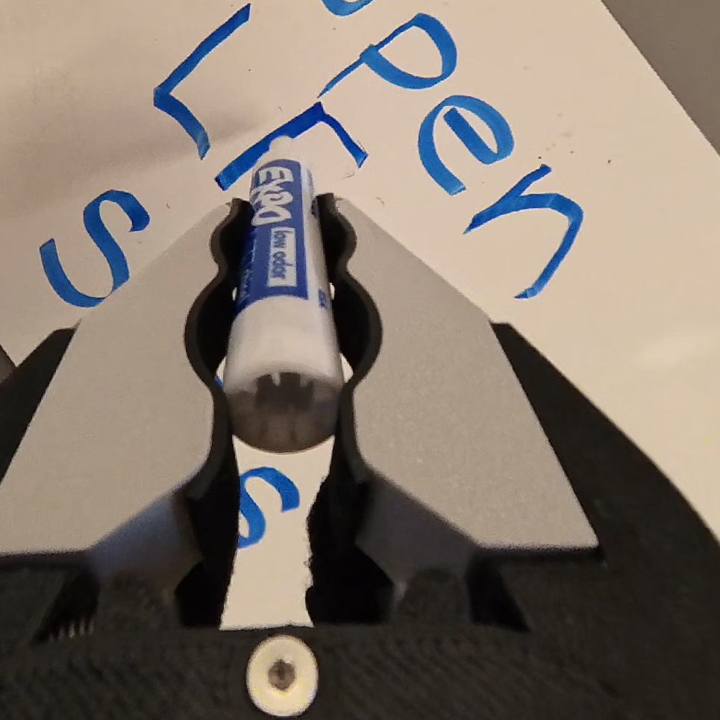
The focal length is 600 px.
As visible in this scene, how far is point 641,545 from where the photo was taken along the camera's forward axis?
72mm

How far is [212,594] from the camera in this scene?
215mm

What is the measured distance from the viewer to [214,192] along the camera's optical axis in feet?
0.629

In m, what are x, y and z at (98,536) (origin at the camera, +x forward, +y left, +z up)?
(0.066, 0.029, -0.018)

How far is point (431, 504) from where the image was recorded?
73 millimetres

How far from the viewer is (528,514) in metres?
0.074

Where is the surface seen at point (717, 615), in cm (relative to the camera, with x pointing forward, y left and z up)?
(6.8, -3.3, -2.3)

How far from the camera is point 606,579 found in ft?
0.227

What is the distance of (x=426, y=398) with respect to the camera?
86 mm

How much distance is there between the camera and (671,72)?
199 mm

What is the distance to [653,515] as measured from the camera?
7.5cm
